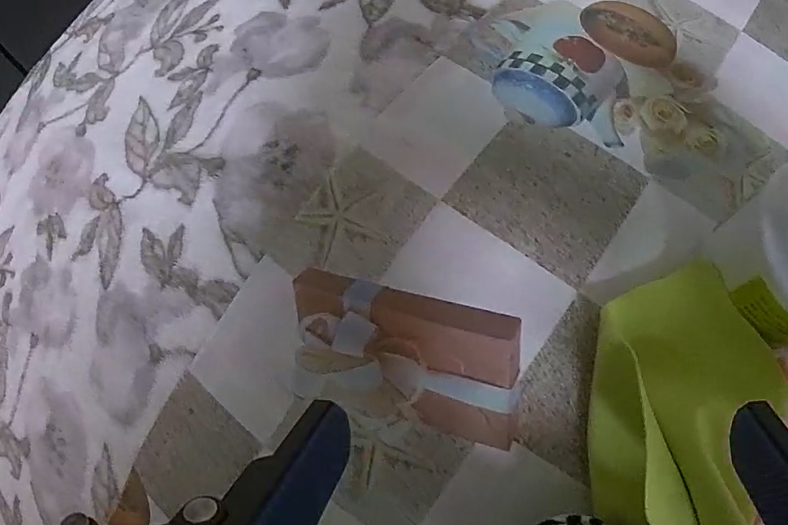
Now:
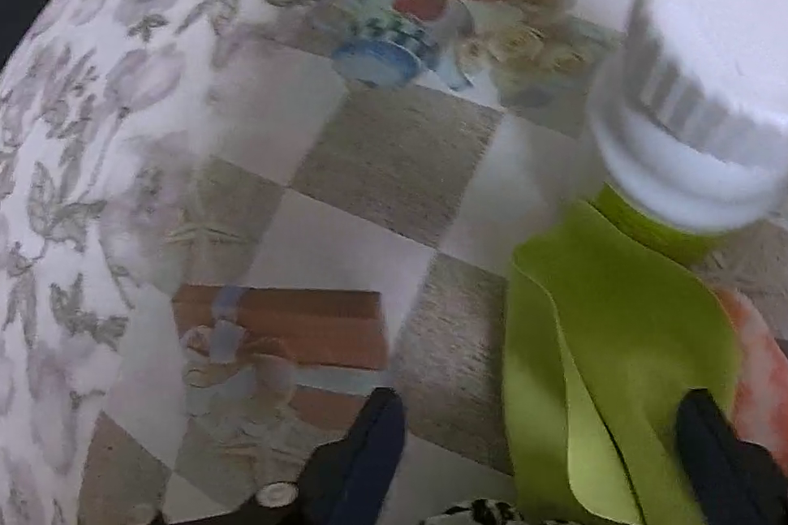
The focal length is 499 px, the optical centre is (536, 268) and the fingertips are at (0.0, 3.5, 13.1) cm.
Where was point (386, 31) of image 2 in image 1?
[547, 70]
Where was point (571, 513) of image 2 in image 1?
out of view
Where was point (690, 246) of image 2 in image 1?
out of view
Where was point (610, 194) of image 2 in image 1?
[760, 287]
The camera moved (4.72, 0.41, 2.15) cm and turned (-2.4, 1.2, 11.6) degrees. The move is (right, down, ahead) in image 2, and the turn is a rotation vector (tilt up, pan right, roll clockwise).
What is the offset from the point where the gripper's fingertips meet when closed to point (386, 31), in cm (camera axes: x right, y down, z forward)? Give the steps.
Match in image 1: (547, 70)
Lens distortion: too large to triangulate
Depth ~ 19.7 cm
Right of the camera ~ -6.7 cm
Down from the camera ~ -10.6 cm
From the fingertips = (right, down, depth) - fingertips = (-6.7, -10.6, 19.7) - (0.0, 3.5, 13.1) = (-6.7, -14.1, 6.6) cm
Would the fingertips close on that exact spot? no
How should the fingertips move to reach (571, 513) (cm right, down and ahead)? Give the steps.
Match in image 1: out of view, so can't triangulate
Depth ~ 11.7 cm
Right of the camera ~ 0.9 cm
Down from the camera ~ 6.3 cm
From the fingertips = (right, down, depth) - fingertips = (0.9, 6.3, 11.7) - (0.0, 3.5, 13.1) = (0.9, 2.8, -1.4) cm
Would the fingertips close on that exact spot? no
